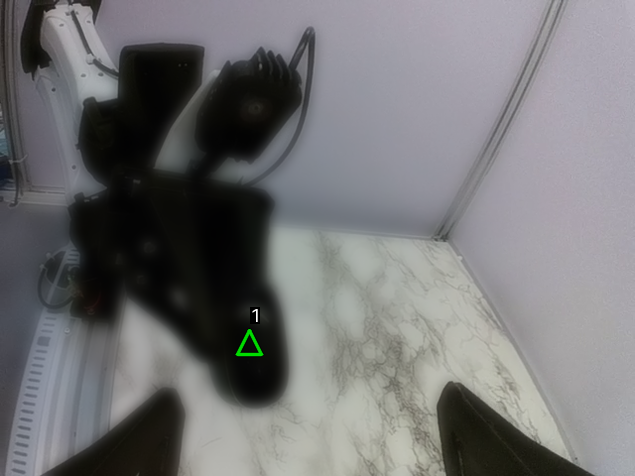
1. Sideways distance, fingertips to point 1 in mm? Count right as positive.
-22
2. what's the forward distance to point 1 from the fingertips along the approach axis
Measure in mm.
26
